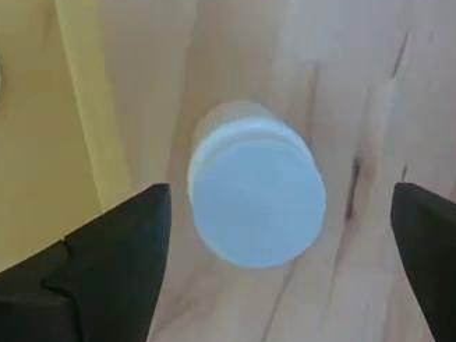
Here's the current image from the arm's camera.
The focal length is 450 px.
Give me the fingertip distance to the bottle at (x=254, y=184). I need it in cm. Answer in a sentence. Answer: From the fingertips, the distance to the bottle at (x=254, y=184) comes to 1.1 centimetres.
